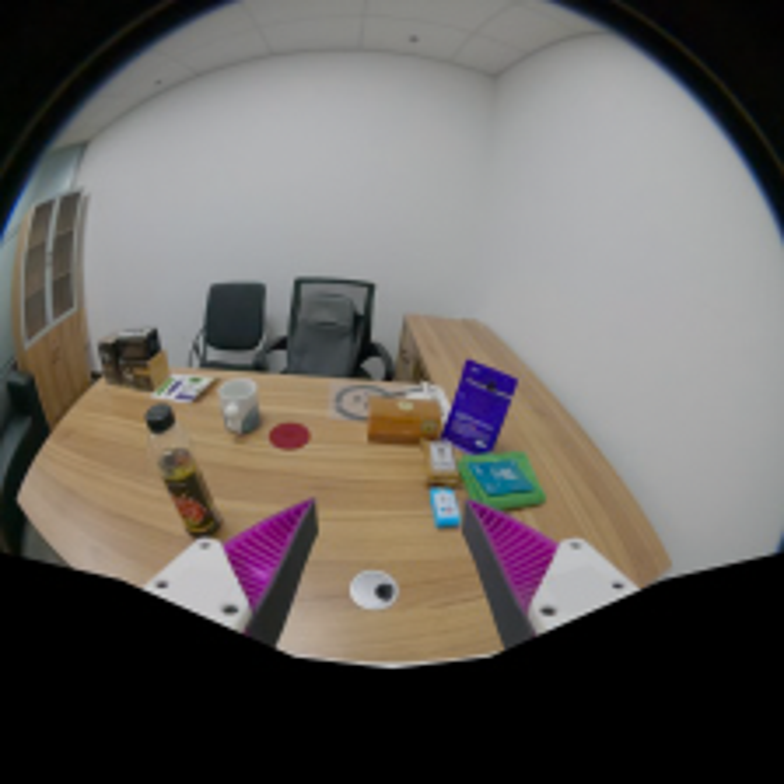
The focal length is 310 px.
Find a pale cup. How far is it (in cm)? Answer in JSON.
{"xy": [239, 411], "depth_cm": 56.4}
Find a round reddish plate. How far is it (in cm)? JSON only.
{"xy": [299, 439], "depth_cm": 63.0}
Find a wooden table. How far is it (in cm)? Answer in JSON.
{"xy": [334, 491], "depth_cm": 52.5}
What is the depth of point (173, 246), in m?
1.454
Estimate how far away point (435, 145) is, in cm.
140.4
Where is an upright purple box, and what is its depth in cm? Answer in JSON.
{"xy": [481, 411], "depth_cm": 64.3}
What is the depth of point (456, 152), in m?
1.437
